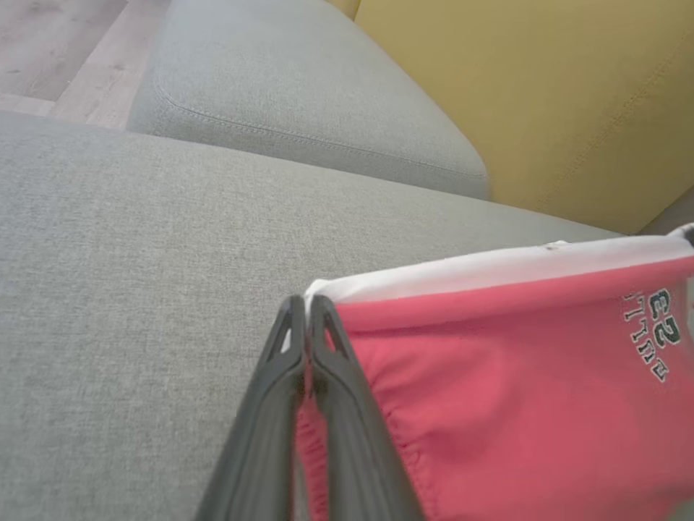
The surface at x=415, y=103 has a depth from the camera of 65.9 centimetres.
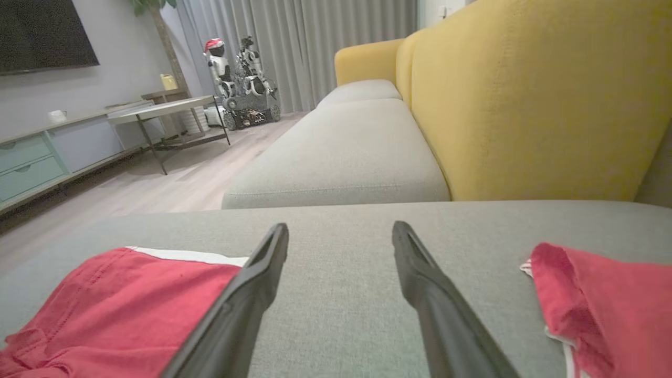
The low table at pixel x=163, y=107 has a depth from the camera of 196.2 centimetres.
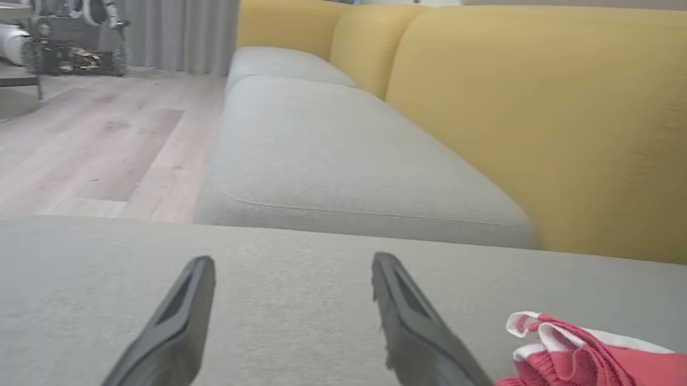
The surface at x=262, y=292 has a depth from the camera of 31.1 centimetres.
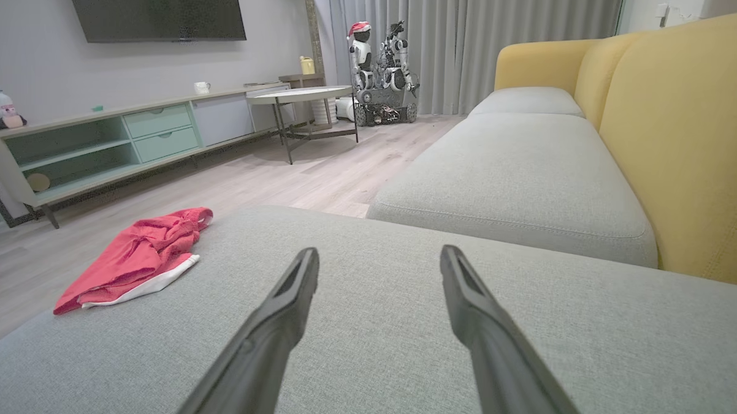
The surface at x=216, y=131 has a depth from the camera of 233.0 centimetres.
